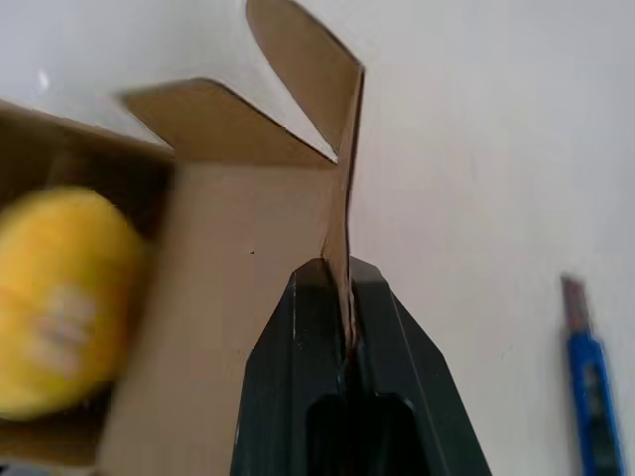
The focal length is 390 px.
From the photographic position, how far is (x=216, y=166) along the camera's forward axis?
0.156m

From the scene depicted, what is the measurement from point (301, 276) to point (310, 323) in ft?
0.045

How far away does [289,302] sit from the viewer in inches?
2.76

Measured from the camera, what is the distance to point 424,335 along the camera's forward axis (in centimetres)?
6.5

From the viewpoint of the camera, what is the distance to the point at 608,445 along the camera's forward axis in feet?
0.530

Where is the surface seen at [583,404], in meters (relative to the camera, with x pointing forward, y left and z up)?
(0.168, -0.118, -0.072)

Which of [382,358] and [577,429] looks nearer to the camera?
[382,358]

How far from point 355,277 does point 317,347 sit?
18mm

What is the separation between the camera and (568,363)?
173 mm

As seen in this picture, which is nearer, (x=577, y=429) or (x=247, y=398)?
(x=247, y=398)

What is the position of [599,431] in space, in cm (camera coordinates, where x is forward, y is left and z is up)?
(16.4, -12.2, -8.3)

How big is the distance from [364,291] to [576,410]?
0.521 feet

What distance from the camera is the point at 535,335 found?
0.178 m

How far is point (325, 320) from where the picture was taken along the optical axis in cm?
6.6

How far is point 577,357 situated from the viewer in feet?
0.564

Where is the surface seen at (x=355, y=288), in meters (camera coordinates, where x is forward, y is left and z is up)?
(0.071, -0.008, -0.009)

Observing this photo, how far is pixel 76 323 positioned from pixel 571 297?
0.204 meters

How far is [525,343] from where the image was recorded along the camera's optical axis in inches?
7.03

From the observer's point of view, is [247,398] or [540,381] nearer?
[247,398]

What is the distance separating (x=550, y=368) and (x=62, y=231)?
20.8cm
